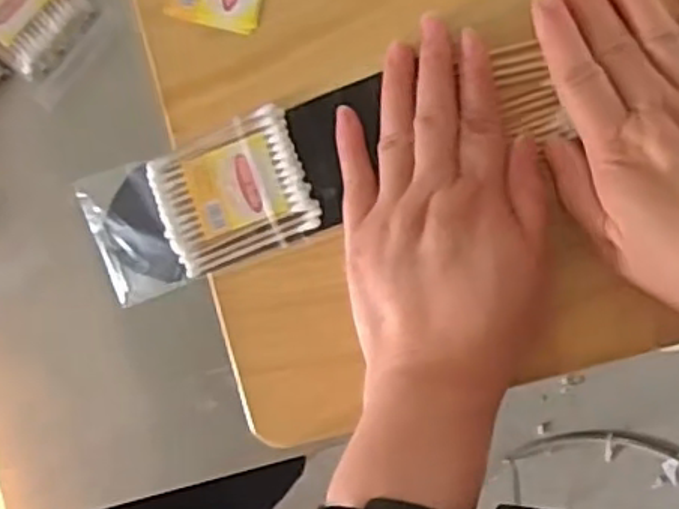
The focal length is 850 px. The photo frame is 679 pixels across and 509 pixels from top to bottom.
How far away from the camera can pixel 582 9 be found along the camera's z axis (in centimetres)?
37.3

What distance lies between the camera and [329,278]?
16.38 inches

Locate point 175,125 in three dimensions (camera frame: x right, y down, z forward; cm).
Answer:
(-8.1, -6.3, 42.8)

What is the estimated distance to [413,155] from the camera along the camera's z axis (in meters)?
0.382

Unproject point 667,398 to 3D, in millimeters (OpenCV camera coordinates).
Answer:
(335, 148, 854)

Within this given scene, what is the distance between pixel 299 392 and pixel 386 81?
153mm

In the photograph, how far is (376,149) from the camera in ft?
1.303

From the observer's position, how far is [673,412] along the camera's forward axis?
33.56 inches

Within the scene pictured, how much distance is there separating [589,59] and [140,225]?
22.5 cm

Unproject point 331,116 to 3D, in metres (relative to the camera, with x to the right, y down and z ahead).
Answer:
(-0.004, -0.065, 0.411)

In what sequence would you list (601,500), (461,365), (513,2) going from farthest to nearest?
(601,500) → (513,2) → (461,365)

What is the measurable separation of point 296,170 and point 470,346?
12.4 cm

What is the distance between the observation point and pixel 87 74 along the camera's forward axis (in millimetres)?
482

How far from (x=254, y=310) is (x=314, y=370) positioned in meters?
0.041

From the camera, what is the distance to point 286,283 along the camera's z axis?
0.414 meters

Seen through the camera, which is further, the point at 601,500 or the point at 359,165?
the point at 601,500

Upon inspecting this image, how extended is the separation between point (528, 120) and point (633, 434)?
578 mm

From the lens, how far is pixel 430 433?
336 mm

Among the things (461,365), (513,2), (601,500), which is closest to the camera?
(461,365)

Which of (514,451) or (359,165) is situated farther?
(514,451)

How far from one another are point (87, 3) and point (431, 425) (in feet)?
1.038

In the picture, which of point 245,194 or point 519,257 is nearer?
point 519,257

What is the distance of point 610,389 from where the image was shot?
2.849 feet
